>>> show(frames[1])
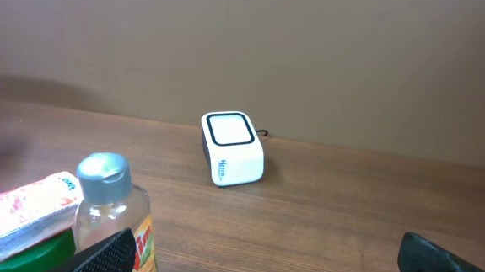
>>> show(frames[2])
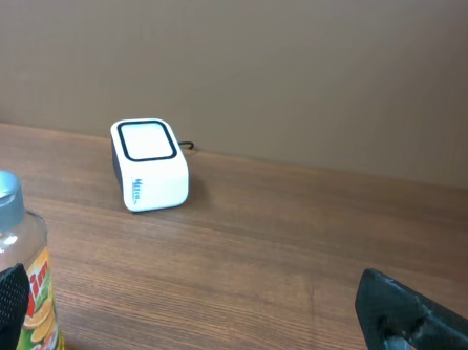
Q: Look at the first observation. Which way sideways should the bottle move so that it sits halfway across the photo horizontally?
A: right
